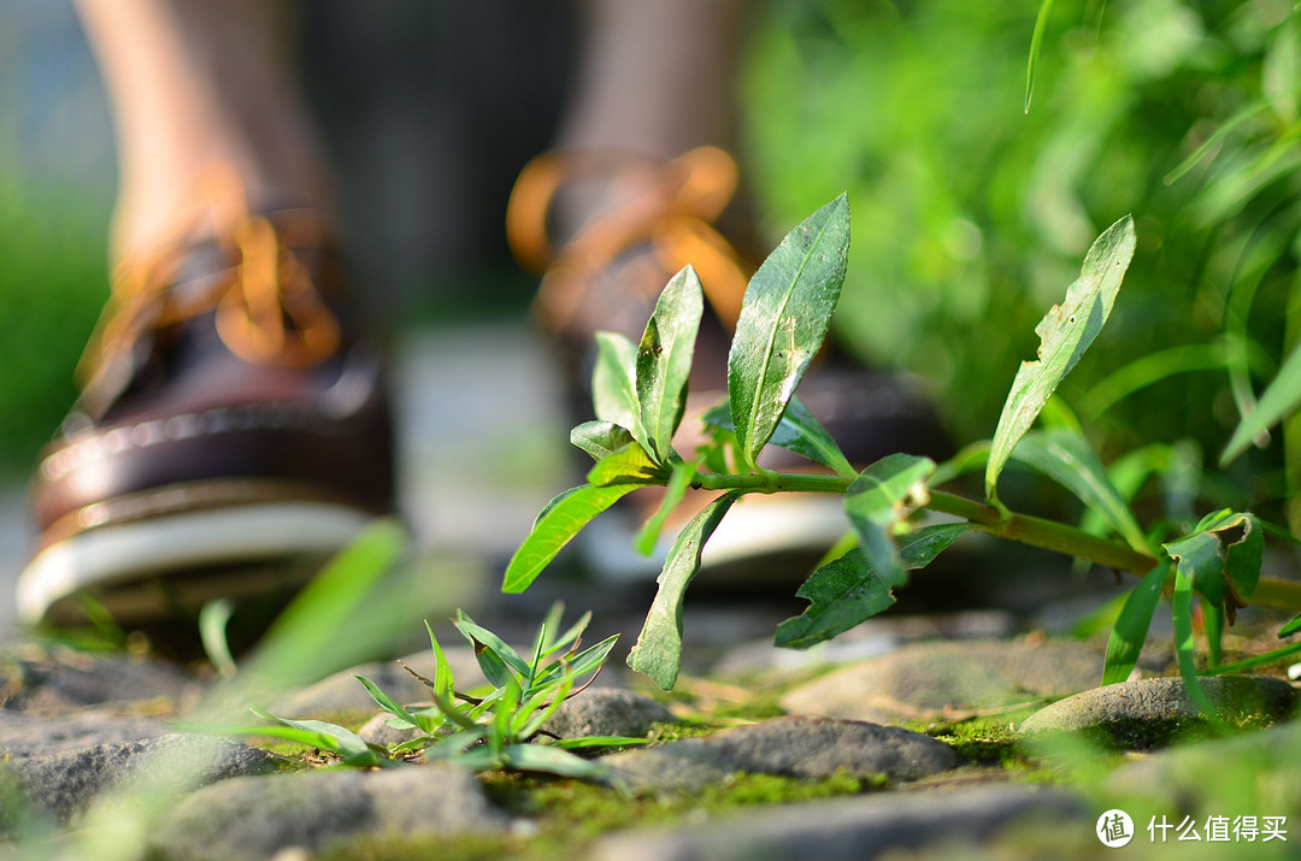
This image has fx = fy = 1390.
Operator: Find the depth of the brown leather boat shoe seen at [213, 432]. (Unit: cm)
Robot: Looks like 40.0 cm.
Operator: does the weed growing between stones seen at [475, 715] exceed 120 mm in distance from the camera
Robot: yes
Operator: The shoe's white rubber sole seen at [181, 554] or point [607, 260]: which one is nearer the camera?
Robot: The shoe's white rubber sole seen at [181, 554] is in front.
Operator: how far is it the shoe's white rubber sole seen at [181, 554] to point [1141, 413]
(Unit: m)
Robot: They're about 0.277 m apart.
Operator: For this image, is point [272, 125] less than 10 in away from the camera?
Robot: no
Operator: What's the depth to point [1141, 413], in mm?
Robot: The camera is 412 mm from point [1141, 413].
